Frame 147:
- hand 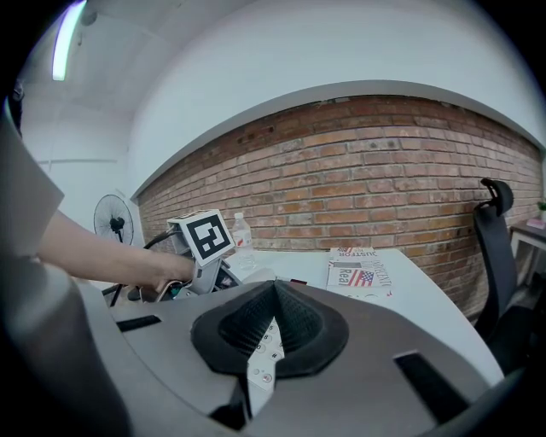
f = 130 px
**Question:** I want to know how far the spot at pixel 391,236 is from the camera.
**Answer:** about 17.4 inches

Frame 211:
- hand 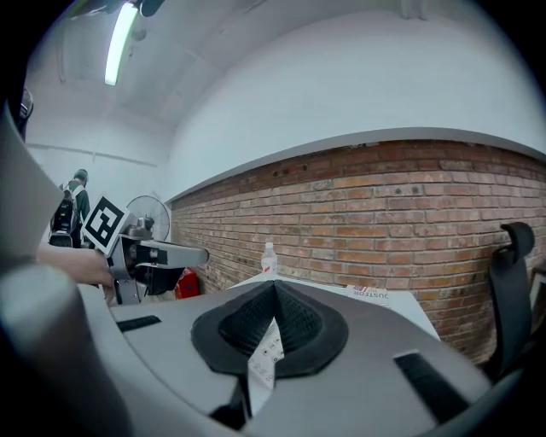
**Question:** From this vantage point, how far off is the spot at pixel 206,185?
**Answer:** about 46.9 inches

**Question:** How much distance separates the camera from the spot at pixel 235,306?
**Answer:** about 2.6 inches

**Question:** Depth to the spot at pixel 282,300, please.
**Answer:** about 3.6 inches

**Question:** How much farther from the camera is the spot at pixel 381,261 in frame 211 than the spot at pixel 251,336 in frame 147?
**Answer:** 15.3 inches

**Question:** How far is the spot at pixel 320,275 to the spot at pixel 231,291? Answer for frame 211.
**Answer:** about 24.9 inches

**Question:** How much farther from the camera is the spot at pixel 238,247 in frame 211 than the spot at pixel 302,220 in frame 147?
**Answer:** 14.1 inches

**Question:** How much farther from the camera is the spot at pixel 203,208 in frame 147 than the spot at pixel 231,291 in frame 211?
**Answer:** 29.6 inches

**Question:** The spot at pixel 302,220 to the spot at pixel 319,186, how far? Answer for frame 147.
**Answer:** about 6.8 inches

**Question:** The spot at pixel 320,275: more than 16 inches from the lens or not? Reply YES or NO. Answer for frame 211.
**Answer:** YES

